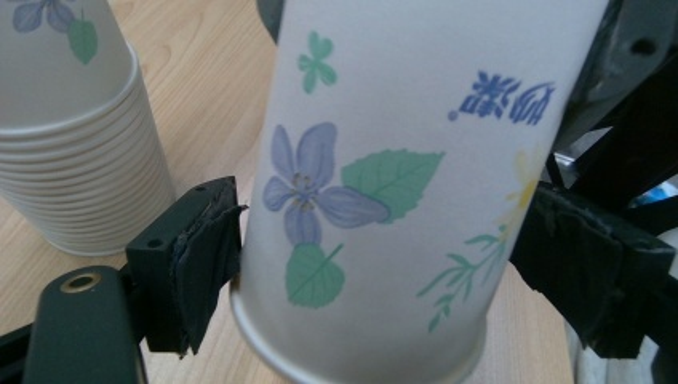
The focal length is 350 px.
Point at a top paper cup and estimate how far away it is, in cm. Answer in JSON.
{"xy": [66, 66], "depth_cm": 11.4}
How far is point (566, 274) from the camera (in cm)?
7.5
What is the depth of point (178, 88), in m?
0.279
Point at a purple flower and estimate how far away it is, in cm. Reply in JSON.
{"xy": [352, 210], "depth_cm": 5.7}
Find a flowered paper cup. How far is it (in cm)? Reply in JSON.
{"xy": [422, 85], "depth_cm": 5.0}
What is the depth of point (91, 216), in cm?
16.4
